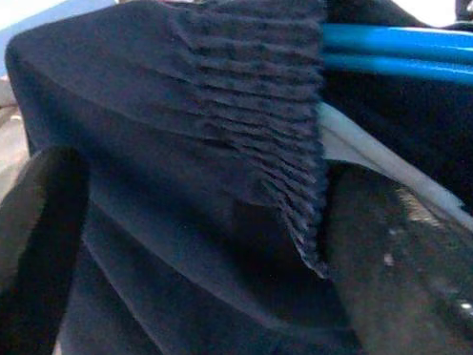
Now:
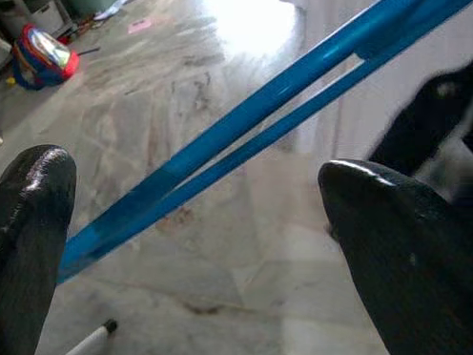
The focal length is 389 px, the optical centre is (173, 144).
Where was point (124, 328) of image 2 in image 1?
hidden
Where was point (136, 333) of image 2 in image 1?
hidden
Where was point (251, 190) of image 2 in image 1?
hidden
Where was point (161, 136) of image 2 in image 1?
hidden
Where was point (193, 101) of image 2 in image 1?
hidden
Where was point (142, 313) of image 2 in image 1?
hidden
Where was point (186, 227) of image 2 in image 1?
hidden
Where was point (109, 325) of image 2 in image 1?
hidden
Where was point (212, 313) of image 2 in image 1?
hidden
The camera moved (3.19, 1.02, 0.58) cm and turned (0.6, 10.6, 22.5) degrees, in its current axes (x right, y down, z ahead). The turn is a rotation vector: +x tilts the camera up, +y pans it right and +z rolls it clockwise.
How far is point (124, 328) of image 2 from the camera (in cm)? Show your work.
Same point in image 1: hidden, so can't triangulate
Depth: about 89.8 cm
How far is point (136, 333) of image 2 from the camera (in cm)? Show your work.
Same point in image 1: hidden, so can't triangulate
Depth: about 88.2 cm
